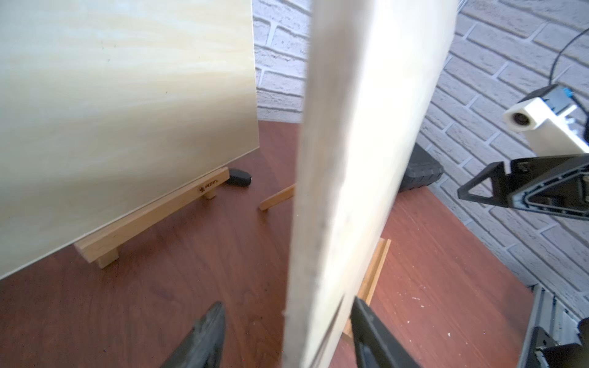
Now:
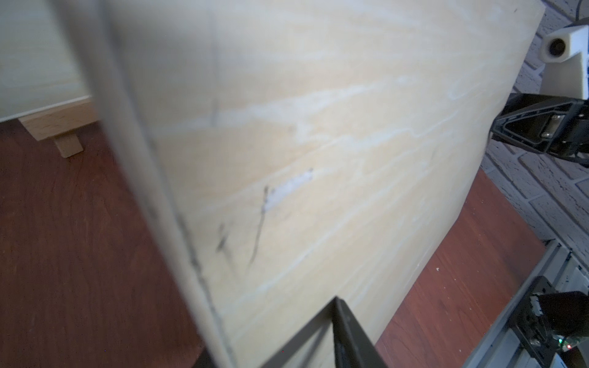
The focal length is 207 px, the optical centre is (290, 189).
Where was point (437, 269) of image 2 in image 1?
[449, 334]
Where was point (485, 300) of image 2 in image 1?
[498, 362]
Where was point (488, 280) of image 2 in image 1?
[494, 338]
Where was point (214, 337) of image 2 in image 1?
moved
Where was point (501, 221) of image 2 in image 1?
[490, 272]
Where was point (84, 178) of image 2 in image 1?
[120, 287]
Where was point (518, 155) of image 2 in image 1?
[488, 208]
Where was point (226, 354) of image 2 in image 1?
moved
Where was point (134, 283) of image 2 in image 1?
out of view
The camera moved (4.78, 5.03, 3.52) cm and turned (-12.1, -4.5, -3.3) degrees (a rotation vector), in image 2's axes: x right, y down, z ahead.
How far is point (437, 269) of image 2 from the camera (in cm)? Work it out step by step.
Match in image 1: (449, 334)
Lens distortion: small, but non-square pixels can throw off triangulation
Depth ≈ 35.3 cm
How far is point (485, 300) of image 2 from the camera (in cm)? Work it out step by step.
Match in image 1: (498, 362)
Lens distortion: small, but non-square pixels can throw off triangulation
Depth ≈ 36.1 cm
